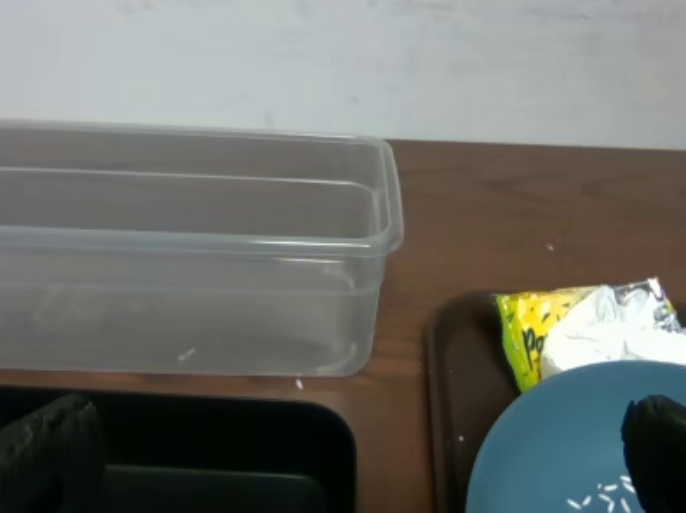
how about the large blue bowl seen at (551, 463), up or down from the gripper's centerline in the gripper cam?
Down
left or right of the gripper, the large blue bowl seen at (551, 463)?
Right
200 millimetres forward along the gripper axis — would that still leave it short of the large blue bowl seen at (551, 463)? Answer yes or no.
No
